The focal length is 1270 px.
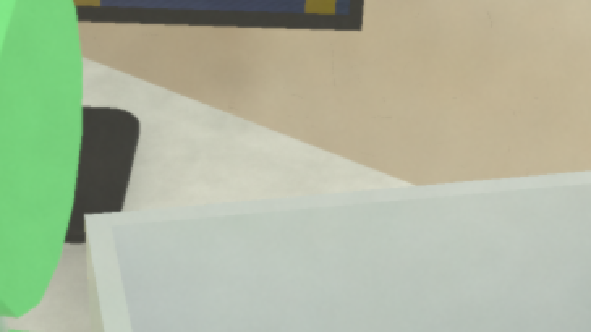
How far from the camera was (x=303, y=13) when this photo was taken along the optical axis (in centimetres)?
80.7

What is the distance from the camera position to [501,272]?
0.580 meters

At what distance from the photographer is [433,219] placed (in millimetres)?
556

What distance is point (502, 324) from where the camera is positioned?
0.596m

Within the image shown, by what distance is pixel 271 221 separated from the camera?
536mm

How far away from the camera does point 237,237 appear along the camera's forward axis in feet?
1.761
